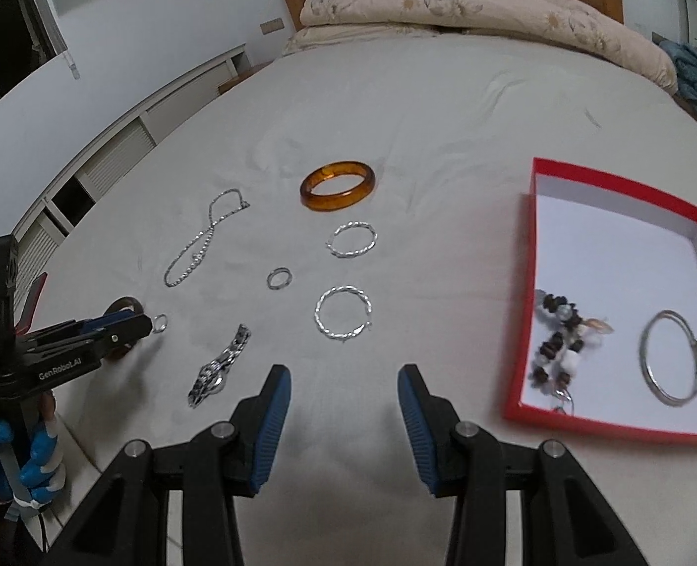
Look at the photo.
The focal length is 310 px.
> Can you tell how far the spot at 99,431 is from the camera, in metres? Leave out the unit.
0.184
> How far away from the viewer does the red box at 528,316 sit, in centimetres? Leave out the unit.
14.3
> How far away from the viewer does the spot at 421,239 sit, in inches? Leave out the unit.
8.9
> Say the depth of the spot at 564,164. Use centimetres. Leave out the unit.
19.1
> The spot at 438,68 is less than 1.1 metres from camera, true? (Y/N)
Y.
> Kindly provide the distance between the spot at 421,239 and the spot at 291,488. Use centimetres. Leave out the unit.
19.2
